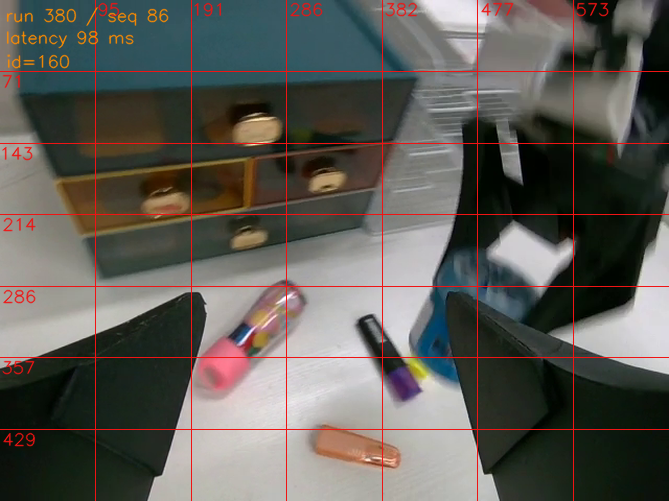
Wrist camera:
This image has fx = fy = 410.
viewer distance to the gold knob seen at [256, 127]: 355mm
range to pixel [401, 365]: 448mm
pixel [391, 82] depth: 389mm
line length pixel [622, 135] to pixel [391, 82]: 238mm
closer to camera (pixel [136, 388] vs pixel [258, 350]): pixel [136, 388]
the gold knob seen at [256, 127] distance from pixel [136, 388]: 292mm
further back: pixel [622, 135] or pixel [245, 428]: pixel [245, 428]
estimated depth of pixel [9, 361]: 384mm
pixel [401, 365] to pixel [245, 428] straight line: 175mm
